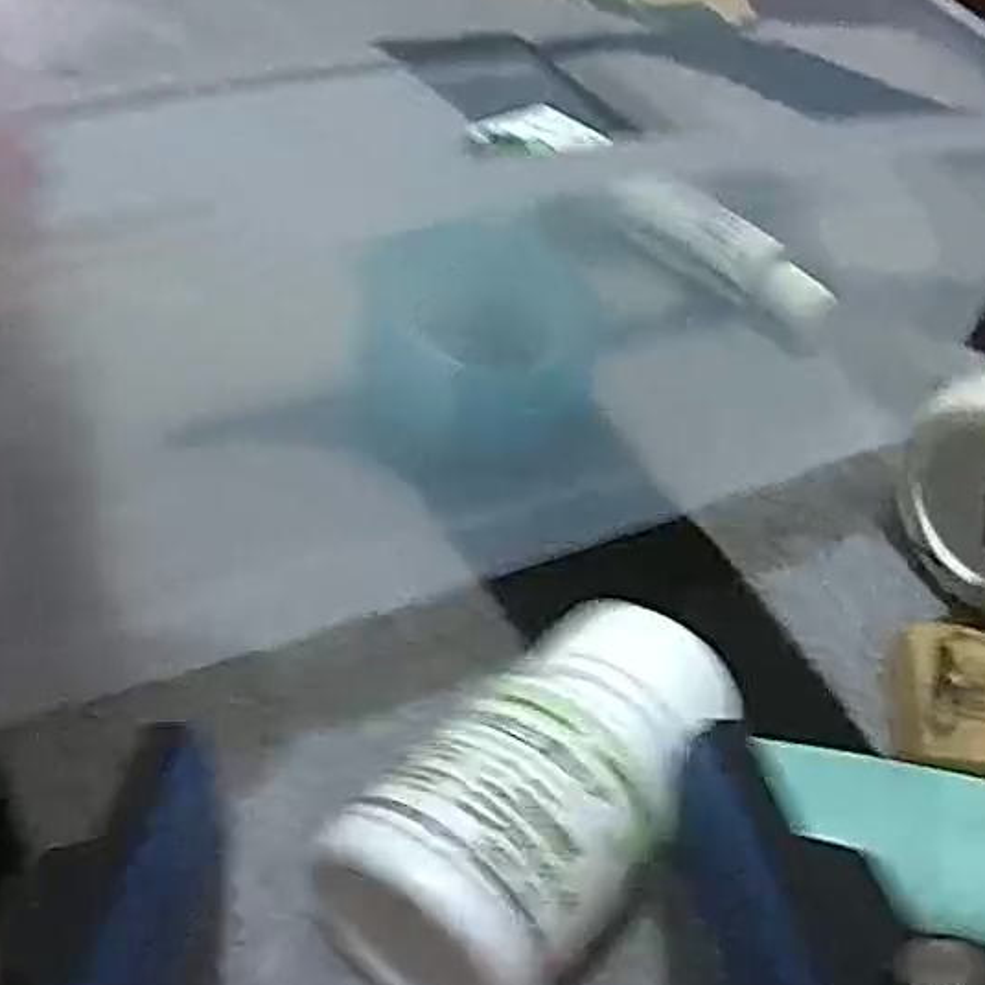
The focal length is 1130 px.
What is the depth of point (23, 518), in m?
0.11
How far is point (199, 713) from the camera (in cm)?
14.3
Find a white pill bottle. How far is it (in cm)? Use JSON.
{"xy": [466, 882], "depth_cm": 10.3}
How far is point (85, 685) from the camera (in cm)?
13.9
